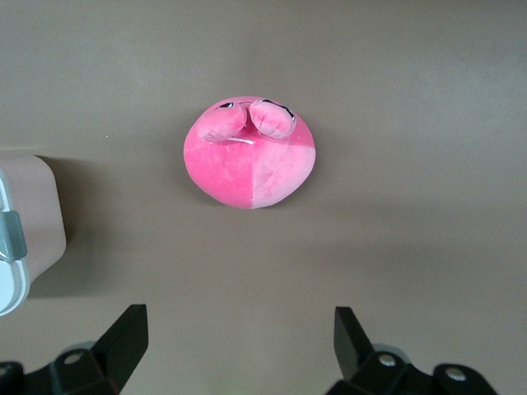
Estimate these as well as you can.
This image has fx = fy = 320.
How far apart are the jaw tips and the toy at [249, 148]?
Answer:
~25.6 cm.
